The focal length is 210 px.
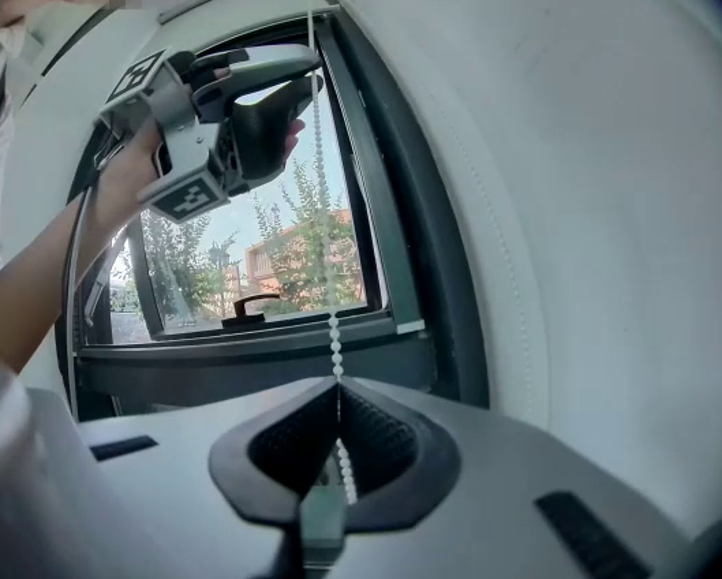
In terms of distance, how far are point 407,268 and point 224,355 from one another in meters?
0.25

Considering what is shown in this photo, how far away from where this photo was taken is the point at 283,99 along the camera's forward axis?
129 mm

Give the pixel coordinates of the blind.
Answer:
[557,204]

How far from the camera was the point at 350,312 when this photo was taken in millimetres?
471

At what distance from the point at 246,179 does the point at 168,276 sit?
551 millimetres

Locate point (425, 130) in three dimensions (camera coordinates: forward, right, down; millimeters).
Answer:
(209, 83, -193)

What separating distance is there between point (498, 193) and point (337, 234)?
35.3 cm

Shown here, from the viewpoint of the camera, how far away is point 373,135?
248mm

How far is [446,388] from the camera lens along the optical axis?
0.726 ft

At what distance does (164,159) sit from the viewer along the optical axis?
9.1 cm

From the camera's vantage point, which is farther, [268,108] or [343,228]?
[343,228]

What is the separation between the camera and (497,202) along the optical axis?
0.14 metres

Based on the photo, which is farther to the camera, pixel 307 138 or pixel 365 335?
pixel 307 138

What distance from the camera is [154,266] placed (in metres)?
0.44

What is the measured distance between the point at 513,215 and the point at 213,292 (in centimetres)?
59.8

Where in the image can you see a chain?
[333, 342]

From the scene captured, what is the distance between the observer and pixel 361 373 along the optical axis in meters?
0.24

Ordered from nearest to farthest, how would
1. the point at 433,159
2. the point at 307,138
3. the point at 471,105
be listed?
the point at 471,105 < the point at 433,159 < the point at 307,138

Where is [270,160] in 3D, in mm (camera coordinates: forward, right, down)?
(150, -77, -113)
